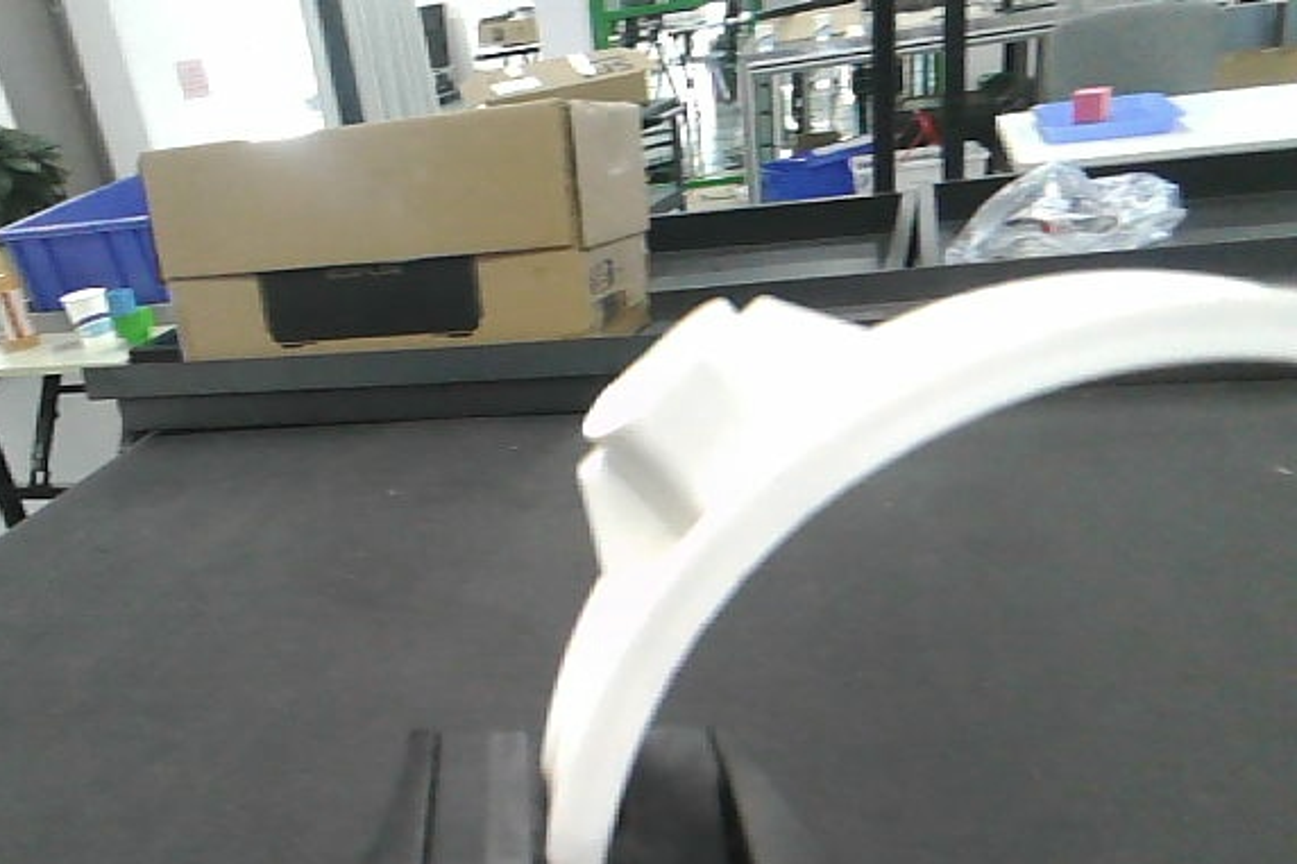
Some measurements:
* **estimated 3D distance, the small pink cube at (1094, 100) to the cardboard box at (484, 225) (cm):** 157.7
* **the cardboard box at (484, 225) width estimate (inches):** 8.3
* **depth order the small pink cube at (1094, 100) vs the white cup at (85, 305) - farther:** small pink cube
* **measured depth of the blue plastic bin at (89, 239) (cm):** 182.1
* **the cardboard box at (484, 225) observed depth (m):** 1.058
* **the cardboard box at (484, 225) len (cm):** 50.6
